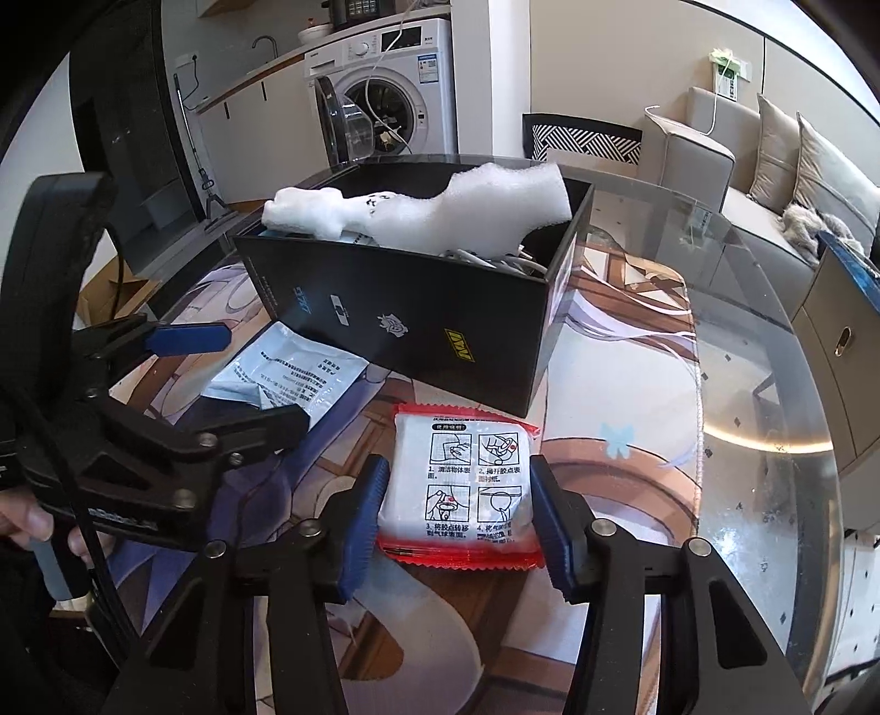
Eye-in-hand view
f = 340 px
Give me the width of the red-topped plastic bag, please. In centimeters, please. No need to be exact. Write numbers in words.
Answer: Five centimetres
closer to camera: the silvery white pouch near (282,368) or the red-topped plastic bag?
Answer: The red-topped plastic bag
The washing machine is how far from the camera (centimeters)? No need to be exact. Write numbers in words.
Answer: Eighty-four centimetres
